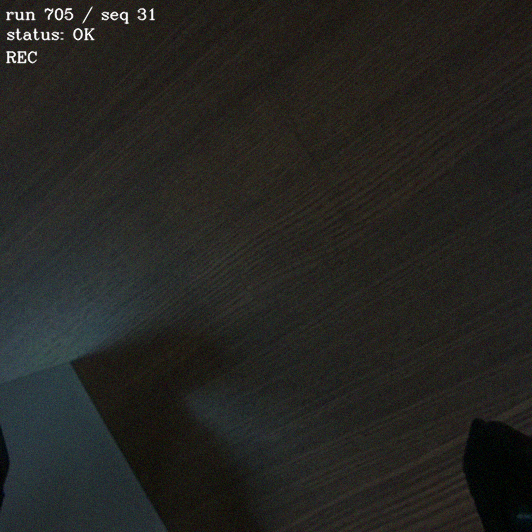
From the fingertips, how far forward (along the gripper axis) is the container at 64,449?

0.145 m

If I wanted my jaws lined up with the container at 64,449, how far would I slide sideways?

Left by 0.113 m

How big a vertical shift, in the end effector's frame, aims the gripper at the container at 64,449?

Down by 0.153 m

